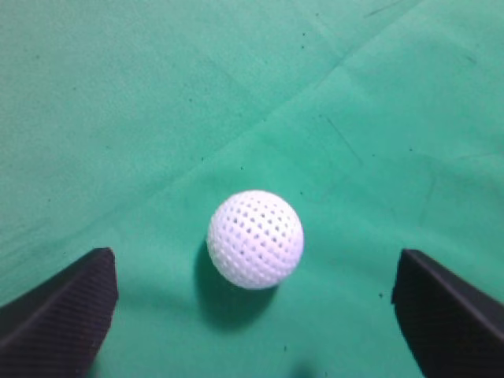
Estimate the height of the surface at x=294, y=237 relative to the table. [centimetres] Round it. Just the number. 4
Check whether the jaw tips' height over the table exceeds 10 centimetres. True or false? false
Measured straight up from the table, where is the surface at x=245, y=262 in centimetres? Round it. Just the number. 4
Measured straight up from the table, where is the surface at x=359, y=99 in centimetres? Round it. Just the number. 0
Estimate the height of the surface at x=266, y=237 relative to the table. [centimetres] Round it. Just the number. 4
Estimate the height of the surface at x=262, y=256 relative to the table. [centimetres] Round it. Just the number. 4
